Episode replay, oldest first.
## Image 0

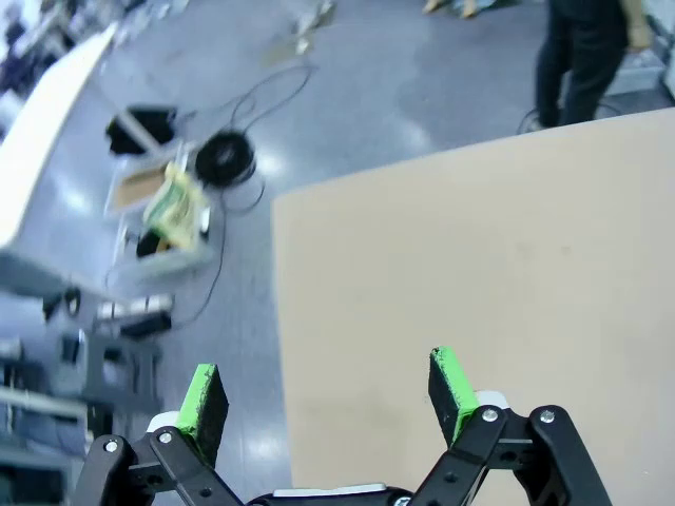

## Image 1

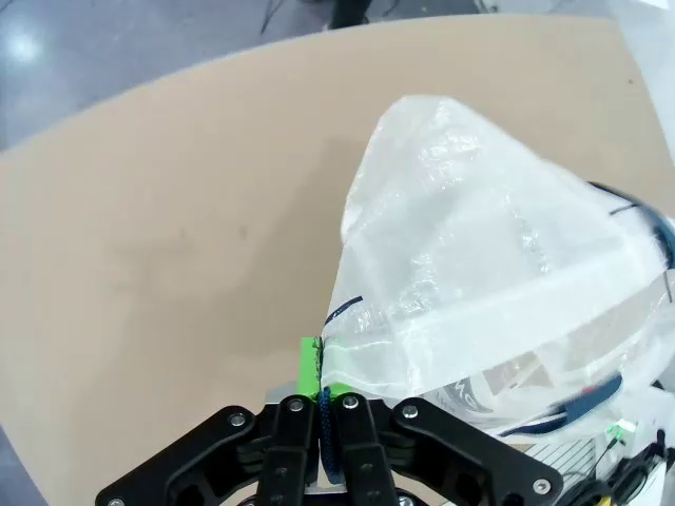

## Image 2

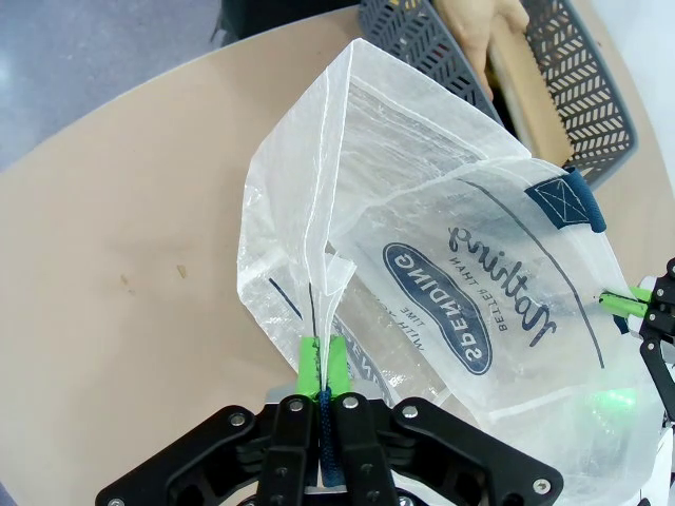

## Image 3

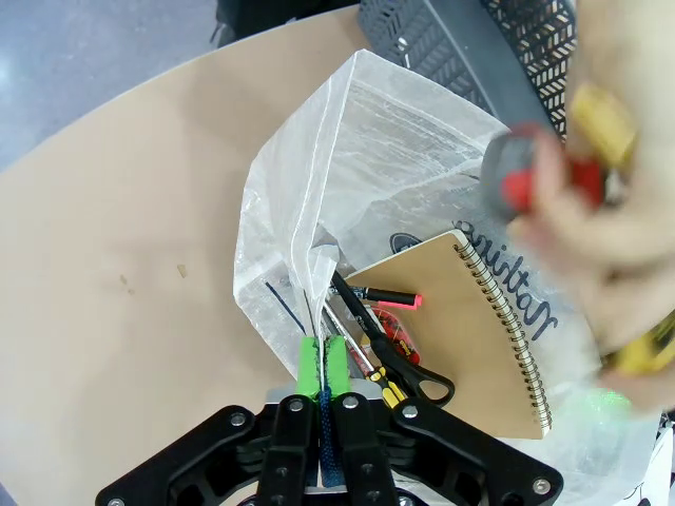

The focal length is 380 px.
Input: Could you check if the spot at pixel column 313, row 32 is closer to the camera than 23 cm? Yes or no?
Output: No.
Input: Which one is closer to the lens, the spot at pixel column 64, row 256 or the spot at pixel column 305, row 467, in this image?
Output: spot at pixel column 305, row 467
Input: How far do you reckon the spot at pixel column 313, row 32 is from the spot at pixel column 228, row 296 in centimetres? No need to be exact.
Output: 30
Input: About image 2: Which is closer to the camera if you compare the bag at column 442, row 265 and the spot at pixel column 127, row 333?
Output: bag at column 442, row 265
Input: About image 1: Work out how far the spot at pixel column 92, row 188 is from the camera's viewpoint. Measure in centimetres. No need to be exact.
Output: 34
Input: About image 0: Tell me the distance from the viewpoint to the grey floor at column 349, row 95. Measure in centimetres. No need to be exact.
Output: 196
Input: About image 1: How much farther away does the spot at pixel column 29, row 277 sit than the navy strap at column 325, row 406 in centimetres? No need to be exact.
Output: 21
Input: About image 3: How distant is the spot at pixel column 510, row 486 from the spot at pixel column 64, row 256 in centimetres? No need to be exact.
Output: 40
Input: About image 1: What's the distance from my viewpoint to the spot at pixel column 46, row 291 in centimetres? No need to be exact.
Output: 32
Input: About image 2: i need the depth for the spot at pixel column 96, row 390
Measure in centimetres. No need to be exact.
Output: 32
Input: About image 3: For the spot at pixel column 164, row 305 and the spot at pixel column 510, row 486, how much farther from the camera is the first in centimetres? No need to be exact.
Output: 27
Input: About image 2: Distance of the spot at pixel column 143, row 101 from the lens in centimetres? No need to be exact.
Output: 33
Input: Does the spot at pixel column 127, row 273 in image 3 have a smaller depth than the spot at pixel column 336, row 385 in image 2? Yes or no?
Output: No.
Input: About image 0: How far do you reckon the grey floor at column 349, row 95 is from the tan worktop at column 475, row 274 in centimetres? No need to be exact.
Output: 177
